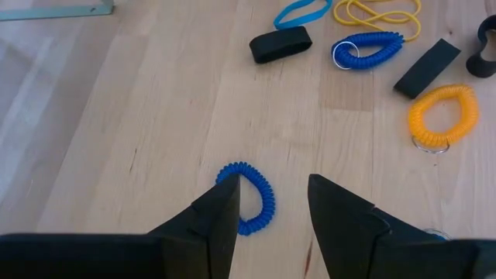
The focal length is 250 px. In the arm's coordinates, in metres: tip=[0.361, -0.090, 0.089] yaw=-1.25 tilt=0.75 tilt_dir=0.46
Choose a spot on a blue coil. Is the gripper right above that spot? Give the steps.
Blue coil: pixel (250, 225)
Spot straight below the gripper: (279, 212)
Error right in the picture ≈ -0.022 m
Error up in the picture ≈ -0.010 m
Picture right, in the arm's axes = (cos(yaw), sin(yaw)) = (cos(-1.25), sin(-1.25)) = (0.315, -0.949)
Picture up, in the arm's axes = (-sin(yaw), cos(yaw)) = (0.949, 0.315)
Move = error right × picture right + error up × picture up = -0.022 × (0.315, -0.949) + (-0.010) × (0.949, 0.315) = (-0.016, 0.018) m
Goal = tip + move = (0.361, -0.090) + (-0.016, 0.018) = (0.345, -0.072) m
Distance to move = √((-0.016)² + 0.018²) = 0.024 m
Lined up (within 0.02 m)? 0.024 ≥ 0.02, so no
